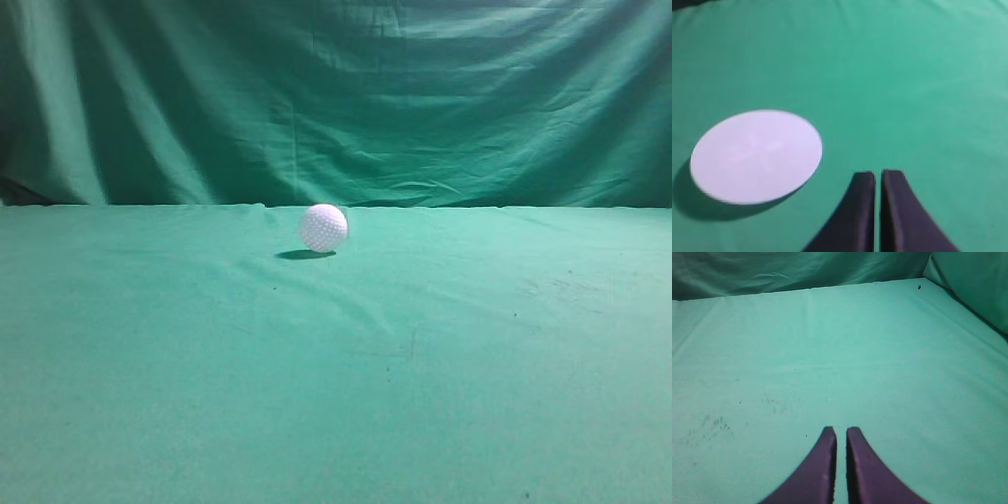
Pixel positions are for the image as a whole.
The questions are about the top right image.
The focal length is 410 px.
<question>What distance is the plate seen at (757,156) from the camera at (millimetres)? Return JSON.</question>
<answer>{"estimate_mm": 387}</answer>
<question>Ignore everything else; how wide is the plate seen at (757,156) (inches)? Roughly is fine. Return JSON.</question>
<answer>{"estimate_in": 5}</answer>
